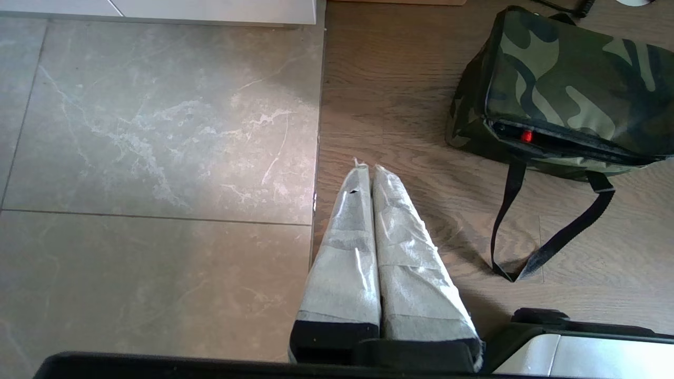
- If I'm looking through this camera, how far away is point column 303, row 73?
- Point column 303, row 73 sits about 721 mm away.
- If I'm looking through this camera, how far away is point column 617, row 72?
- Point column 617, row 72 sits about 523 mm away.
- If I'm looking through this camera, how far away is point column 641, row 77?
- Point column 641, row 77 sits about 524 mm away.
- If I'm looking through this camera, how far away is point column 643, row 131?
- Point column 643, row 131 sits about 519 mm away.
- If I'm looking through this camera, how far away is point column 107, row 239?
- Point column 107, row 239 sits about 645 mm away.
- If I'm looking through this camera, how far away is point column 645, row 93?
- Point column 645, row 93 sits about 522 mm away.
